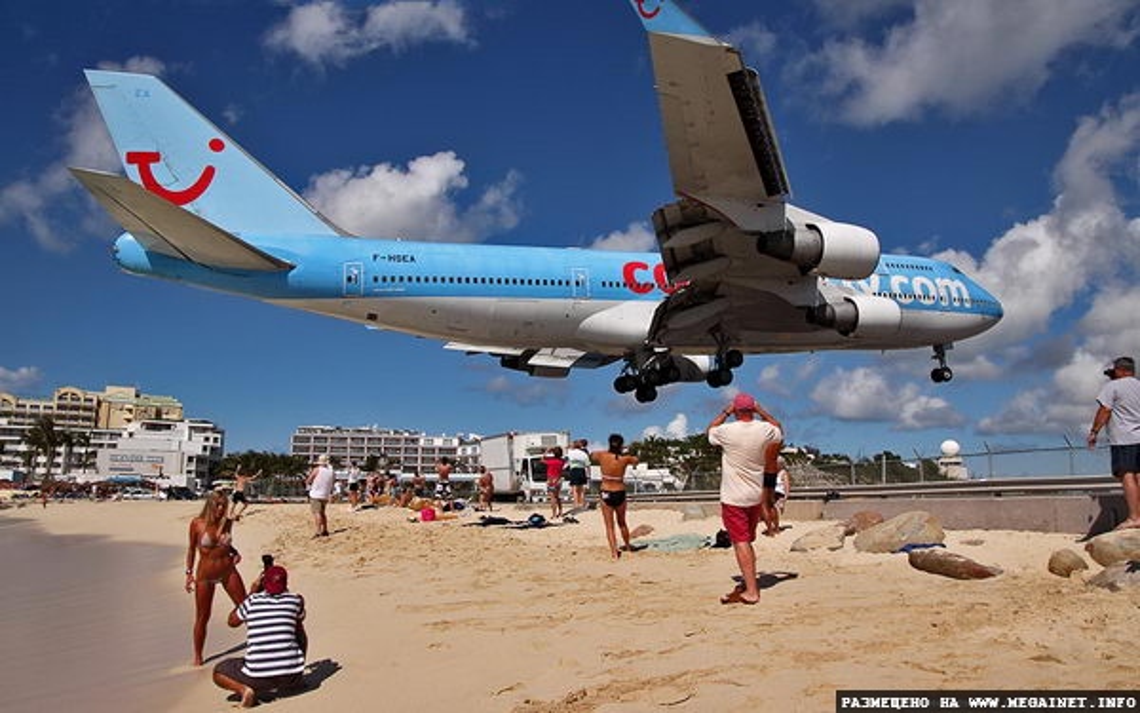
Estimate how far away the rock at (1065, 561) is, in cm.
702.3
